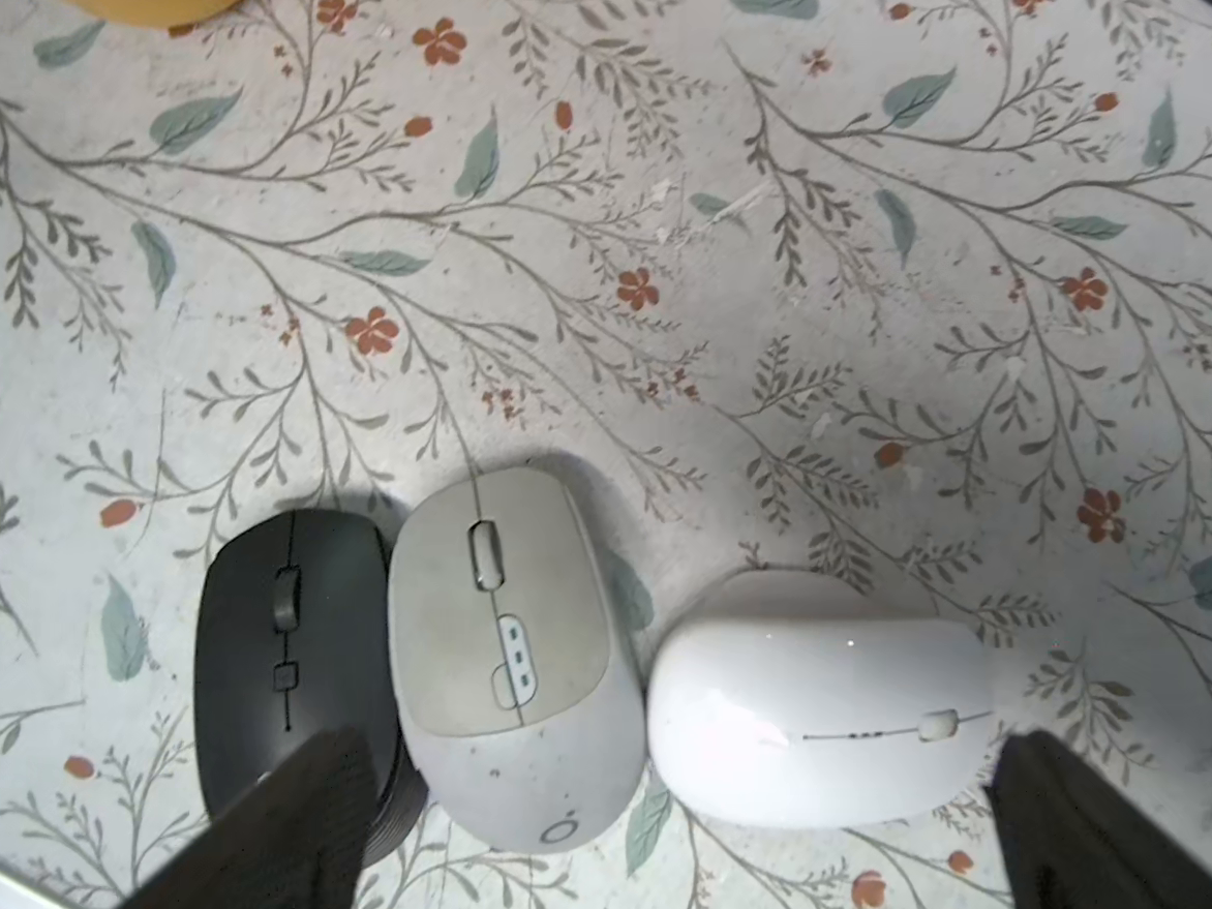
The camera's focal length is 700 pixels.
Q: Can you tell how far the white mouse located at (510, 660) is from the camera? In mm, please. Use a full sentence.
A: The distance between the lens and the white mouse located at (510, 660) is 193 mm.
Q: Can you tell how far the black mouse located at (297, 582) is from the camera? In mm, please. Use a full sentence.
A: The distance between the lens and the black mouse located at (297, 582) is 205 mm.
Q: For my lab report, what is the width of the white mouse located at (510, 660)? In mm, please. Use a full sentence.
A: Side to side, the width of the white mouse located at (510, 660) is about 62 mm.
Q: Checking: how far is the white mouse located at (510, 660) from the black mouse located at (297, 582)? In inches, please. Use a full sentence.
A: Between the white mouse located at (510, 660) and the black mouse located at (297, 582), the distance is 2.7 in.
